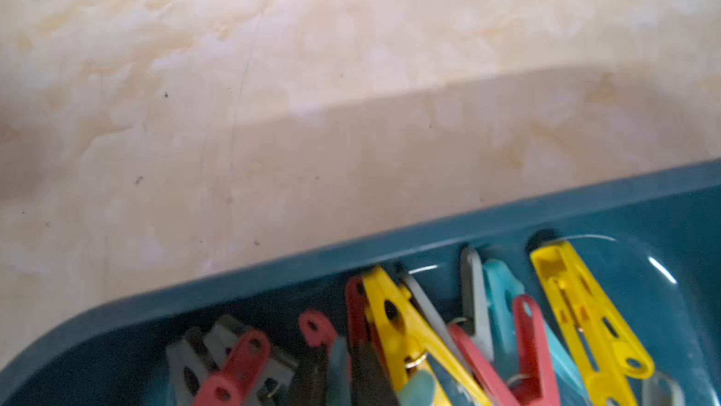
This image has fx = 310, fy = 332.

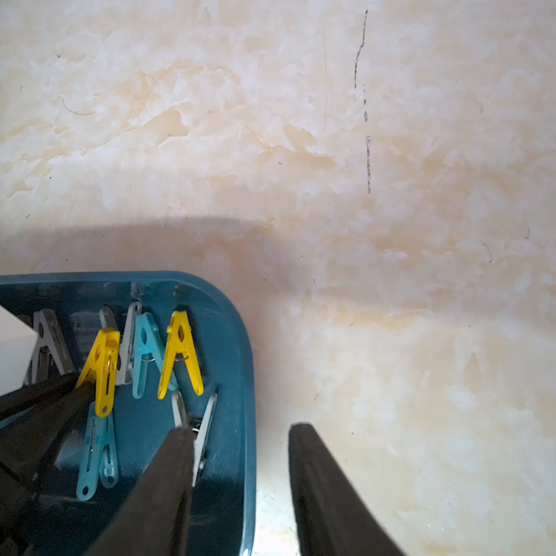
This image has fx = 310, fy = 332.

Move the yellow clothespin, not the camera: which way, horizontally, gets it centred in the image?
right
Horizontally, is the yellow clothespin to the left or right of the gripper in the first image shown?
right
